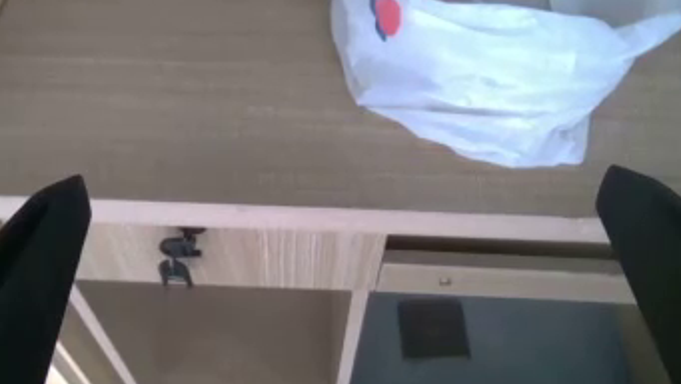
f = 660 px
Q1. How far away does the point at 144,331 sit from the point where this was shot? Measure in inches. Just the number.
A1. 33.6

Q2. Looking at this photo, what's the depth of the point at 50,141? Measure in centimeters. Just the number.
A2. 44.3

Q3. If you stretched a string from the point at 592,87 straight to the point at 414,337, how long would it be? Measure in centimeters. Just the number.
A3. 75.3

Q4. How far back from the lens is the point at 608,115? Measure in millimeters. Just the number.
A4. 496

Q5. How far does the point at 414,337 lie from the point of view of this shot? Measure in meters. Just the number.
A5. 1.123

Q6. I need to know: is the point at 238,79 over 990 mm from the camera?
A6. No

